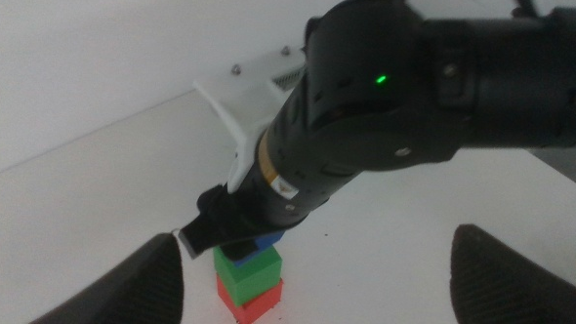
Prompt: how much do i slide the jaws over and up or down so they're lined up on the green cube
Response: 53 millimeters to the left, 201 millimeters down.

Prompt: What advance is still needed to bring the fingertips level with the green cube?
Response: 256 millimeters.

